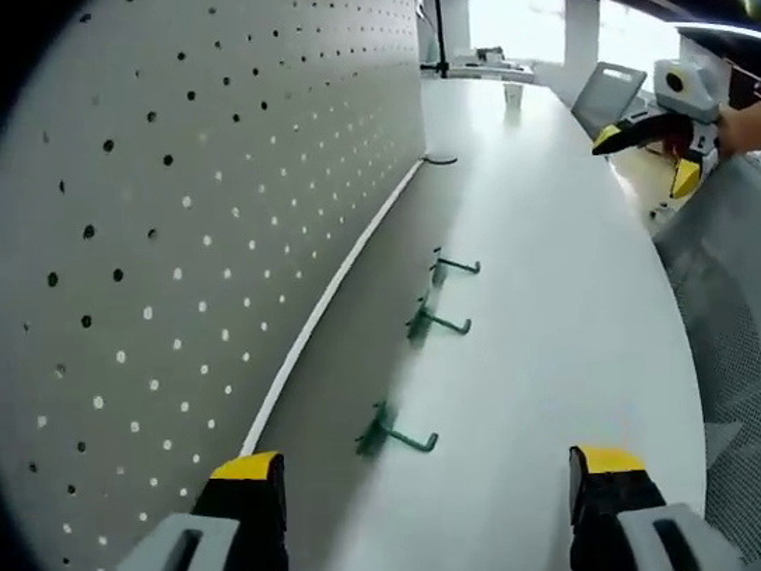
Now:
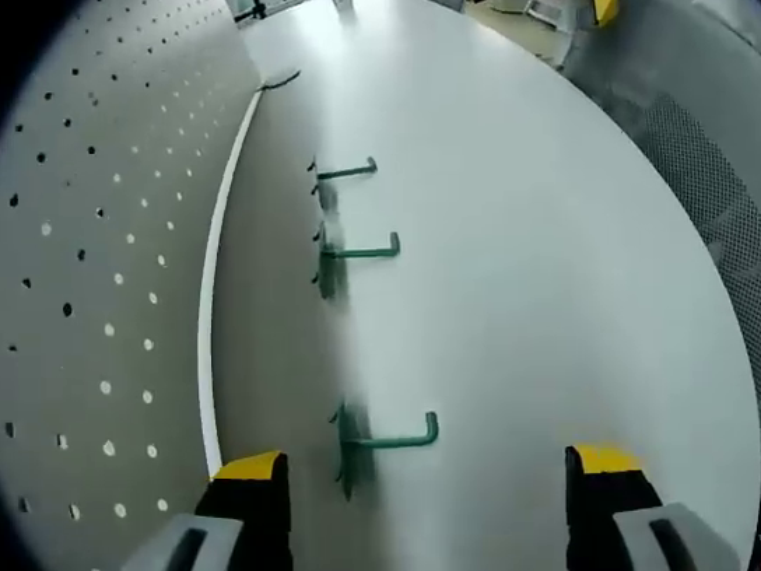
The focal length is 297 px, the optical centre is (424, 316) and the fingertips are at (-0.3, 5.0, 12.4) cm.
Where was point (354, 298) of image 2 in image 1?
[426, 347]
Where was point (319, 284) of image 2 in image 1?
[409, 328]
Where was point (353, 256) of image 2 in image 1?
[437, 322]
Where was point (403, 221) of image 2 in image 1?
[482, 313]
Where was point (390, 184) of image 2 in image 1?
[485, 286]
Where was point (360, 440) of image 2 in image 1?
[385, 426]
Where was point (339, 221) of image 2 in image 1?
[439, 296]
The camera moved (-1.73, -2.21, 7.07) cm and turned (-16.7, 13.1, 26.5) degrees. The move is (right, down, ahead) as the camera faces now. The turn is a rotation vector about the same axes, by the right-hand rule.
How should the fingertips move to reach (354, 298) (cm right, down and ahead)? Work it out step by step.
Same point in image 1: (426, 347)
Lens distortion: small
Corrected for the turn = (426, 347) rotated by (16.7, -13.1, -26.5) degrees = (353, 274)
Disparity in y = 274 - 298 = -24 px
Pixels from centre = 274 - 316 = -42 px
Depth = (focal length * move down - pixels from centre * move ahead) / disparity = (297 * (-2.21) - (-42) * 7.07) / (-24) = (-656.37 - (-296.94)) / (-24) = -359.43 / (-24) = 15.0 cm
Right of the camera = (x - centre x) * depth / focal length = (354 - 424) * 15.0 / 297 = -3.5 cm
Down from the camera = (y - centre y) * depth / focal length = (298 - 316) * 15.0 / 297 = -0.9 cm
From the fingertips = (right, down, depth) - fingertips = (-3.5, -0.9, 15.0) - (-0.3, 5.0, 12.4) = (-3.2, -5.9, 2.6) cm
Would the fingertips close on that exact spot? no
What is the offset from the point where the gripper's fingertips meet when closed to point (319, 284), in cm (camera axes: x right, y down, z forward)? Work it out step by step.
Same point in image 1: (409, 328)
Lens distortion: too large to triangulate
Estimated depth: about 14.4 cm
Right of the camera: about -5.4 cm
Down from the camera: about -1.6 cm
From the fingertips = (right, down, depth) - fingertips = (-5.4, -1.6, 14.4) - (-0.3, 5.0, 12.4) = (-5.1, -6.6, 2.0) cm
Would the fingertips close on that exact spot? no
